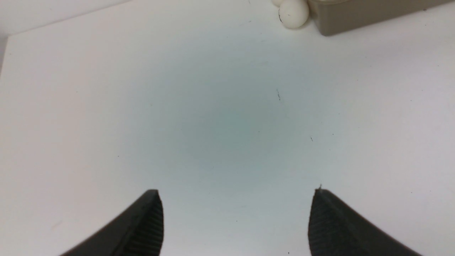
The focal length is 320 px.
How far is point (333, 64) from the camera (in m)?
0.401
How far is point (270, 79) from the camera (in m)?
0.406
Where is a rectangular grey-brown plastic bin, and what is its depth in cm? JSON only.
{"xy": [340, 15], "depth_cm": 37.3}
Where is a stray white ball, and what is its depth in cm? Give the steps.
Position in the image: (294, 18)
Opposite edges: (278, 14), (309, 14)
Size in pixels = 309 − 278 = 31 px
Physical size ≈ 3.8 cm
Distance = focal length × physical size ÷ size in pixels = 320 × 3.8 ÷ 31 = 39.2 cm
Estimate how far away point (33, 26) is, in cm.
52.9
